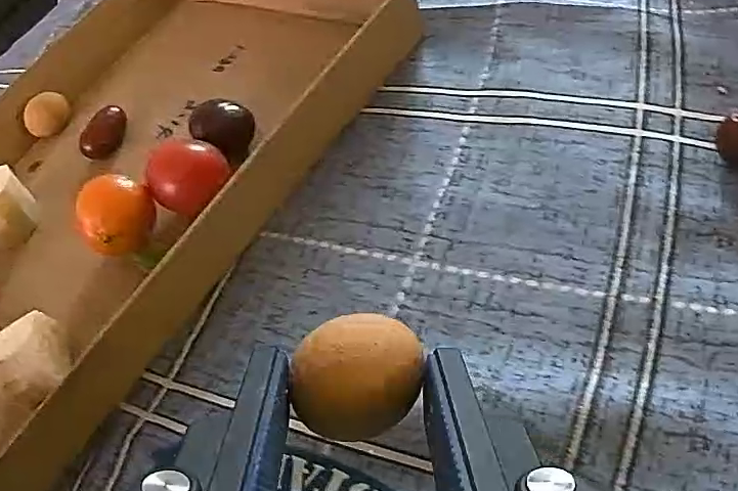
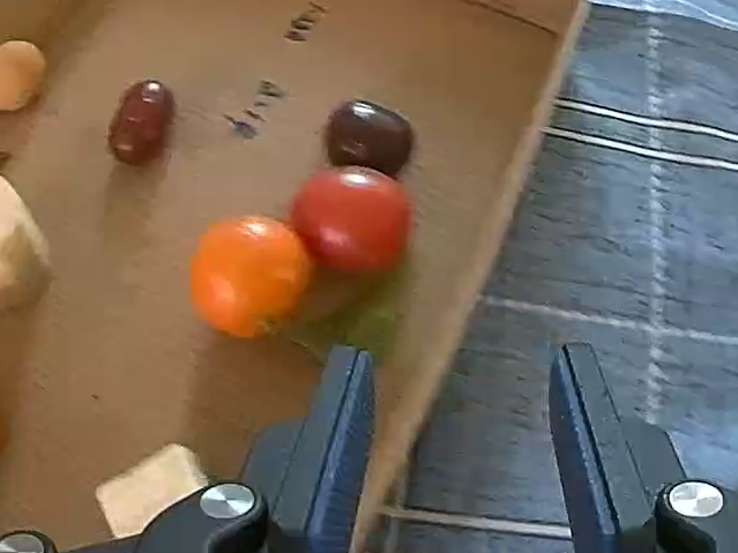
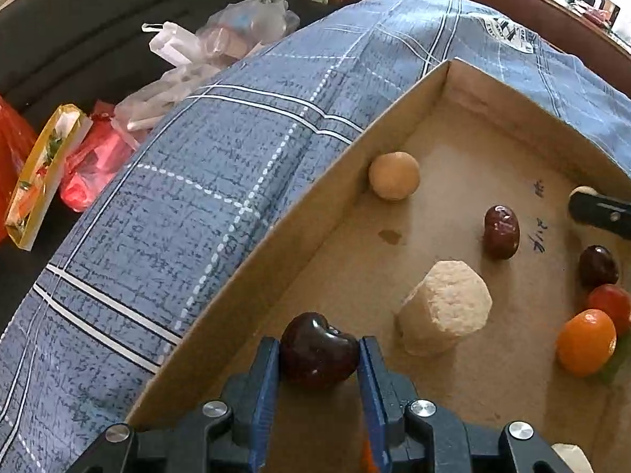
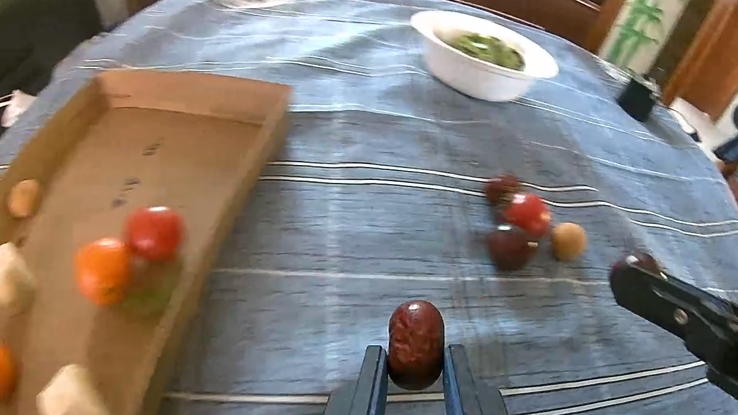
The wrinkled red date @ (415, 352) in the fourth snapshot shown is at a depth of 12cm.
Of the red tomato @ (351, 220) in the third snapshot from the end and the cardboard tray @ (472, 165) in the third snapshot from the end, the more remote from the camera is the cardboard tray.
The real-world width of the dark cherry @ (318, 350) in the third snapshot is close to 3cm.
